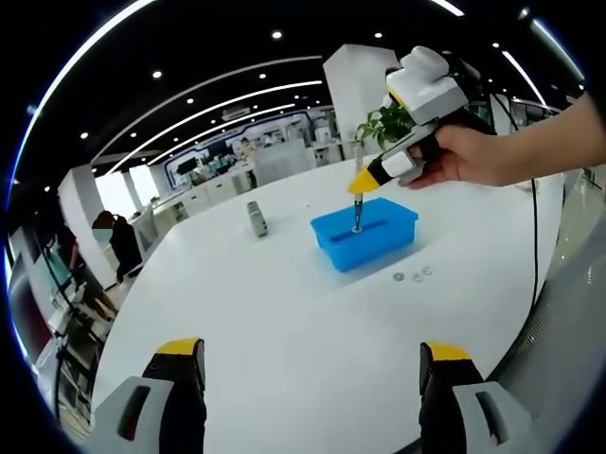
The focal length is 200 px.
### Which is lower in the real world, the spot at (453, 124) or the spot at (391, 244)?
The spot at (391, 244).

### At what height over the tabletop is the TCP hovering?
105 millimeters.

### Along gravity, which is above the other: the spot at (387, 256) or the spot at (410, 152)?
The spot at (410, 152).

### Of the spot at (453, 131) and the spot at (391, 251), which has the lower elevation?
The spot at (391, 251).

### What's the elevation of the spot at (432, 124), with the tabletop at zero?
210 millimeters.

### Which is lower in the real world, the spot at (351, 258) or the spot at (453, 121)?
The spot at (351, 258).

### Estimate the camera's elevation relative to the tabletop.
213 millimeters.

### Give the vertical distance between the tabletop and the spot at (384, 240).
32 millimeters.

